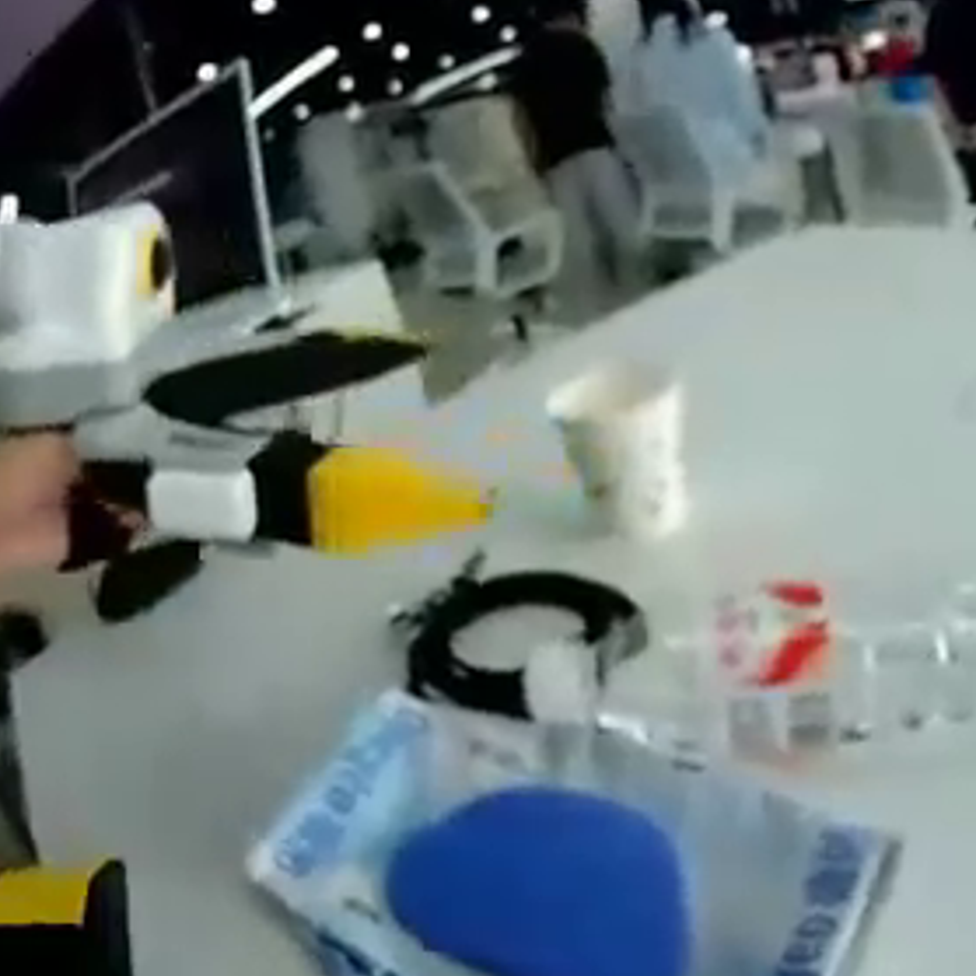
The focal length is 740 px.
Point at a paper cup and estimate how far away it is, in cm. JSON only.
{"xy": [631, 421], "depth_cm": 35.8}
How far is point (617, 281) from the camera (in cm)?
286.5
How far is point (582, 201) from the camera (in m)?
2.710
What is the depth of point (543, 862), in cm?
23.1
